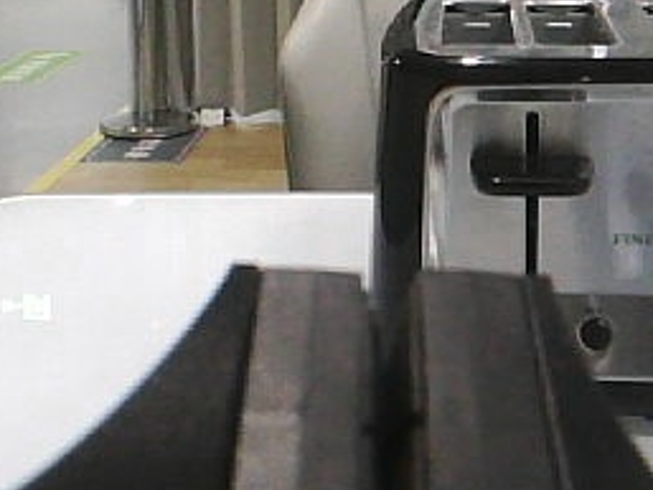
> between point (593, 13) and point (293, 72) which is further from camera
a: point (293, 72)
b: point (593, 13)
a
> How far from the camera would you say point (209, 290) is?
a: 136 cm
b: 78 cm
b
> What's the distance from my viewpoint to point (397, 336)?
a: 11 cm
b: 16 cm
a
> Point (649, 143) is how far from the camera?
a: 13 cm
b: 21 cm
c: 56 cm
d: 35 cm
c
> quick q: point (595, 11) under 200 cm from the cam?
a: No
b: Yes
b
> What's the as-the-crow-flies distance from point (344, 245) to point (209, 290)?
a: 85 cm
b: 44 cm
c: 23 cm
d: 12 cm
d
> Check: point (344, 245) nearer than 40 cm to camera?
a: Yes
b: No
b
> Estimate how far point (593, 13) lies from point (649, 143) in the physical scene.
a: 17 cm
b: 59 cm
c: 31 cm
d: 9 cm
a
